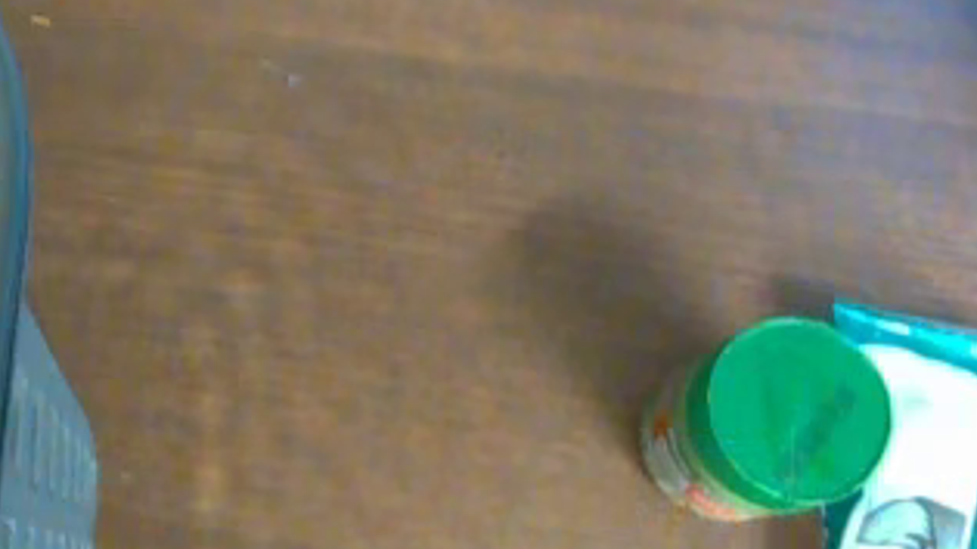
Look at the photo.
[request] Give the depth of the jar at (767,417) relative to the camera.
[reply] 355mm
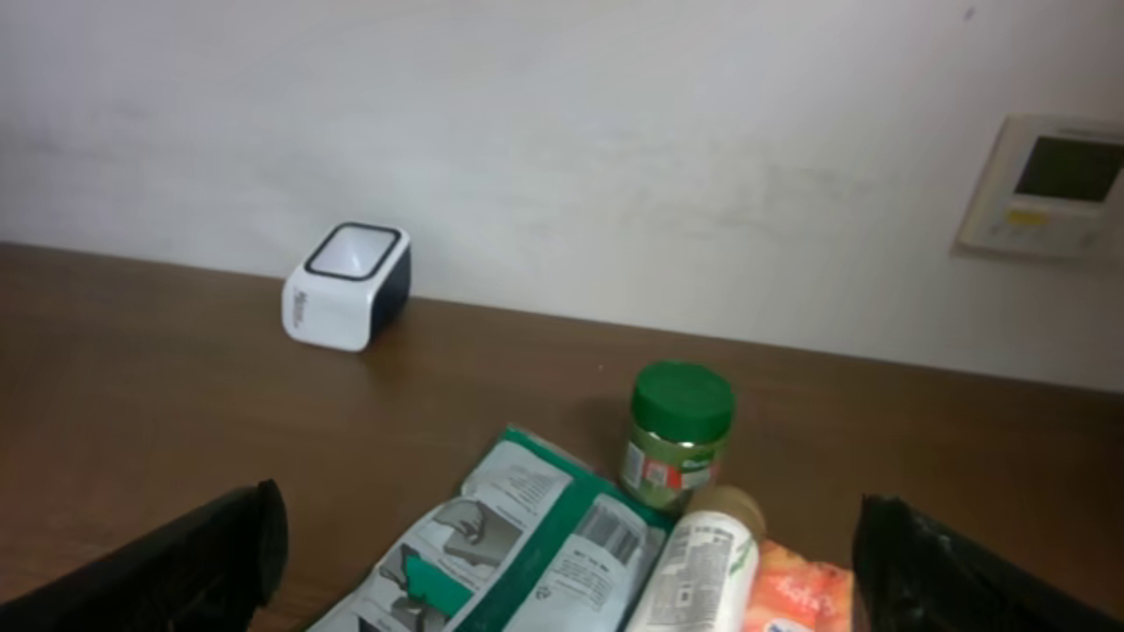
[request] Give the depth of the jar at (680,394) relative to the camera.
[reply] 365mm
